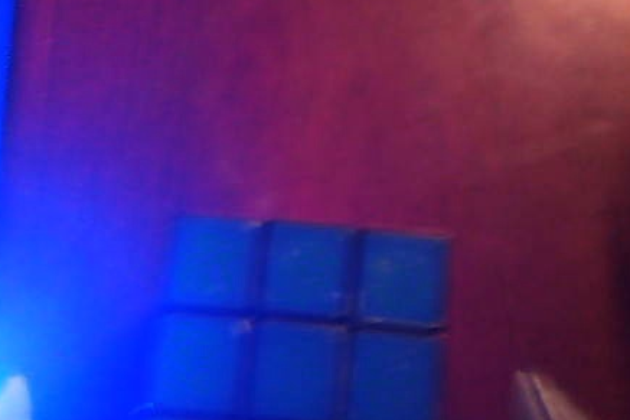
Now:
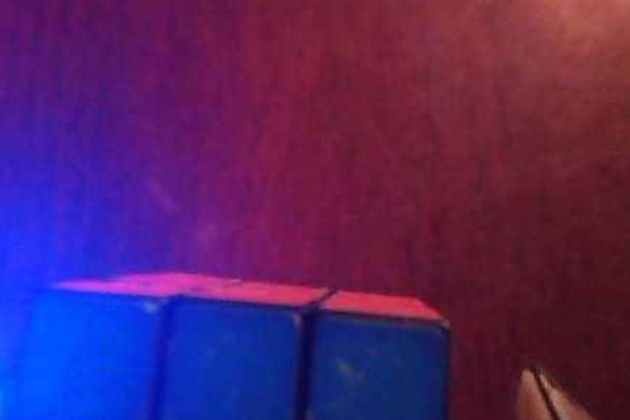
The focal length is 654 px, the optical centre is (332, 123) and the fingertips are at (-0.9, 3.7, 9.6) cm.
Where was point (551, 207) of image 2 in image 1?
[528, 184]
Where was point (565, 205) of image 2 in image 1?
[539, 183]
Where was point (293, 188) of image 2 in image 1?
[331, 168]
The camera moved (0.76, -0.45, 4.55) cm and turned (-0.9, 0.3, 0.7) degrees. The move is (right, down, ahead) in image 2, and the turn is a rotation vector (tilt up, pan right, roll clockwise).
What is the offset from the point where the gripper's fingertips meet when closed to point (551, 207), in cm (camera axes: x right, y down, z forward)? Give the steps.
Same point in image 1: (528, 184)
Lens distortion: small
Without the rotation = (528, 184) rotated by (0.9, -0.3, -0.7) degrees = (525, 171)
Shift in y = 171 - 207 = -36 px
Pixels from centre = 171 - 123 = 48 px
Depth = (focal length * move down - pixels from centre * move ahead) / shift = (654 * (-0.45) - 48 * 4.55) / (-36) = (-294.3 - 218.4) / (-36) = -512.7 / (-36) = 14.2 cm
Right of the camera = (x - centre x) * depth / focal length = (551 - 332) * 14.2 / 654 = 4.8 cm
Down from the camera = (y - centre y) * depth / focal length = (207 - 123) * 14.2 / 654 = 1.8 cm
From the fingertips = (right, down, depth) - fingertips = (4.8, 1.8, 14.2) - (-0.9, 3.7, 9.6) = (5.7, -1.9, 4.6) cm
Is that point where the fingertips would close? no
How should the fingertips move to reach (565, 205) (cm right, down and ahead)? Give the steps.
Same point in image 1: (539, 183)
Lens distortion: small
Without the rotation = (539, 183) rotated by (0.9, -0.3, -0.7) degrees = (536, 170)
Shift in y = 170 - 205 = -35 px
Pixels from centre = 170 - 123 = 47 px
Depth = (focal length * move down - pixels from centre * move ahead) / shift = (654 * (-0.45) - 47 * 4.55) / (-35) = (-294.3 - 213.85) / (-35) = -508.15 / (-35) = 14.5 cm
Right of the camera = (x - centre x) * depth / focal length = (565 - 332) * 14.5 / 654 = 5.2 cm
Down from the camera = (y - centre y) * depth / focal length = (205 - 123) * 14.5 / 654 = 1.8 cm
From the fingertips = (right, down, depth) - fingertips = (5.2, 1.8, 14.5) - (-0.9, 3.7, 9.6) = (6.1, -1.9, 4.9) cm
Is that point where the fingertips would close? no
